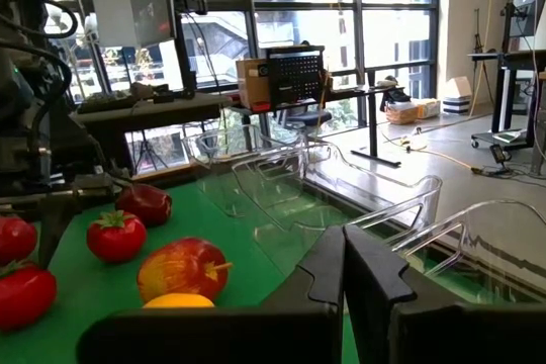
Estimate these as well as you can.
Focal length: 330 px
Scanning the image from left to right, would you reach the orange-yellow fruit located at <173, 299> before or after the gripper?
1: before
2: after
1
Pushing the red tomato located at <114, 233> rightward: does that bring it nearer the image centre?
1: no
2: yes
2
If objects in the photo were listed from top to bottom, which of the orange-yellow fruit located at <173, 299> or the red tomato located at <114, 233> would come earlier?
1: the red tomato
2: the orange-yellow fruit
1
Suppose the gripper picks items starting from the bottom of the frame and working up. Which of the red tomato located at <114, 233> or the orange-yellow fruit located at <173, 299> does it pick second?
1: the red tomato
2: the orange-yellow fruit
1
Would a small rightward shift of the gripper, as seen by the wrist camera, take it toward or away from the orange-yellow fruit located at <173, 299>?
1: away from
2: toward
1
